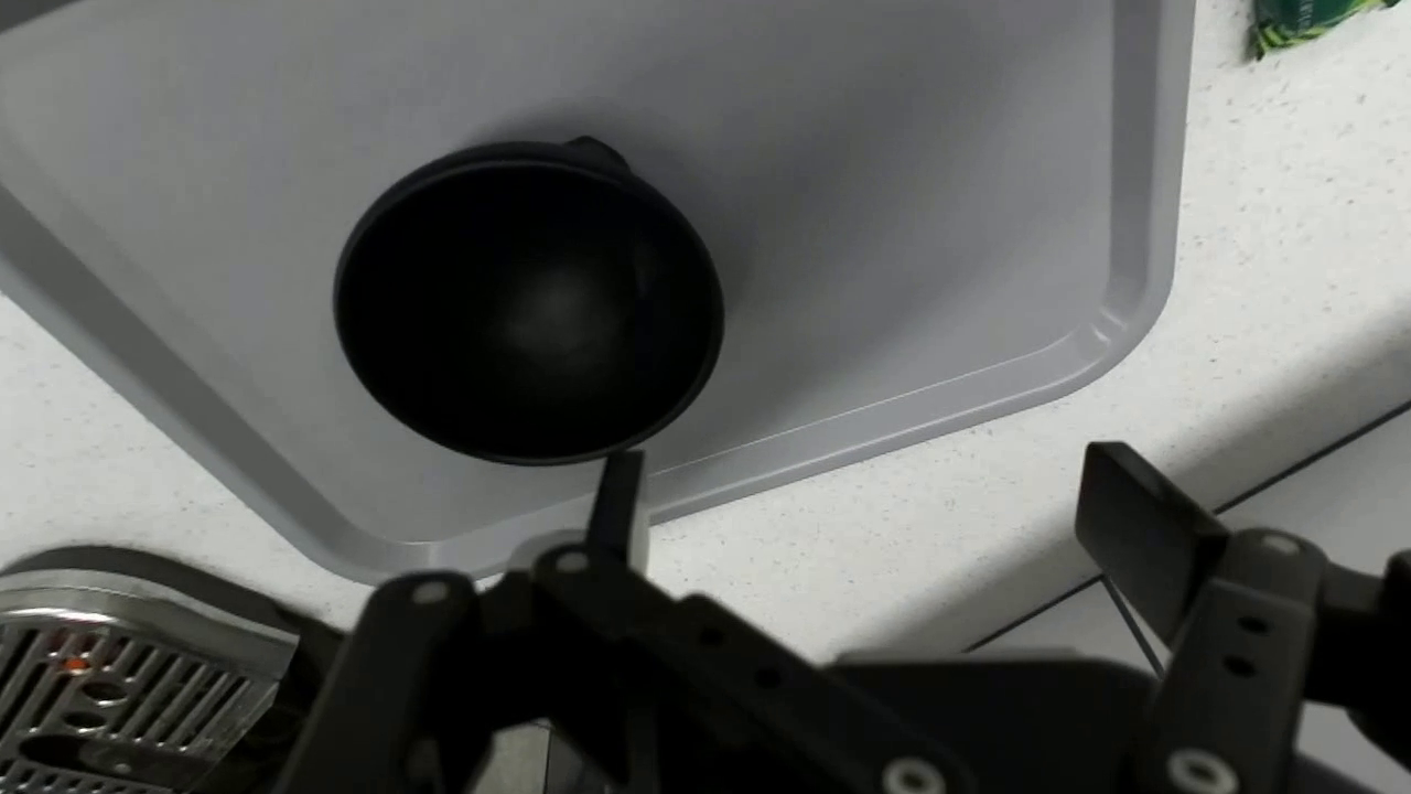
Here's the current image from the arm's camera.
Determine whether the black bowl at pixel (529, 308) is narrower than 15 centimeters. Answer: Yes.
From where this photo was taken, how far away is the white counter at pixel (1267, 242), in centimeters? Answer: 35.7 centimeters.
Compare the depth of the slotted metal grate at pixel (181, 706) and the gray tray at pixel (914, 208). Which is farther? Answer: The slotted metal grate.
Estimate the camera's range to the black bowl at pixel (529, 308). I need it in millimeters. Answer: 279 millimeters.
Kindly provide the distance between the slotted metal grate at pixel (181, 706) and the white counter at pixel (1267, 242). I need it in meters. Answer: 0.567 meters.
